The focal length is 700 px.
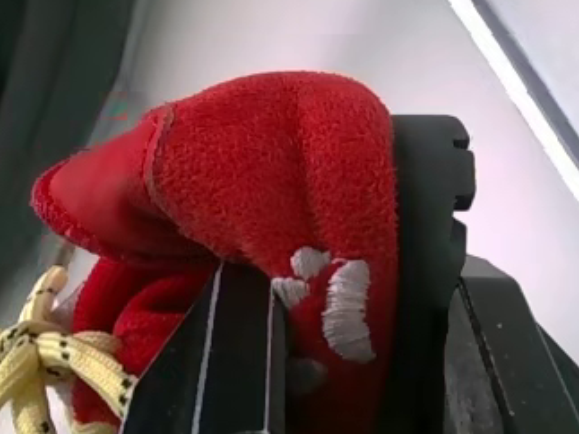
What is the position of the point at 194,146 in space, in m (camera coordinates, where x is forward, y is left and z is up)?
(0.082, 0.011, 0.008)

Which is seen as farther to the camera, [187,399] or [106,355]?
[106,355]

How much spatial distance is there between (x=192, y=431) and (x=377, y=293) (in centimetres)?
2.5

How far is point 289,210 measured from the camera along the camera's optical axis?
0.08 meters

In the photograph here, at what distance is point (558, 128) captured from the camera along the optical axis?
1092 mm

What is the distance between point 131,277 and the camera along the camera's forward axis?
0.10m

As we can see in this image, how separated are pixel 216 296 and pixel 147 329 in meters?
0.03

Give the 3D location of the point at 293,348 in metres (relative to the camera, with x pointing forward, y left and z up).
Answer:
(0.077, 0.000, -0.015)

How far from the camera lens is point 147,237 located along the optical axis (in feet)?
0.30

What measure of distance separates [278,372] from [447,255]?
2.6 centimetres

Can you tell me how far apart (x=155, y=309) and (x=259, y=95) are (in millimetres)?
36

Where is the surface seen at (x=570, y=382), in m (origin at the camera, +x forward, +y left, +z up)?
(0.068, -0.028, -0.016)

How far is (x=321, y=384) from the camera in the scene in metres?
0.08

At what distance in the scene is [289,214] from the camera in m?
0.08

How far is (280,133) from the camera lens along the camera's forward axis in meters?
0.08

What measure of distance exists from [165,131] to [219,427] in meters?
0.04

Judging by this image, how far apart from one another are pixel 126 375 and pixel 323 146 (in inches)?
1.60

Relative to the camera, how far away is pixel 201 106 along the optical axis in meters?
0.09

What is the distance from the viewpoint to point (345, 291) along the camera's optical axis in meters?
0.08

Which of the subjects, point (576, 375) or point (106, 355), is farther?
point (106, 355)
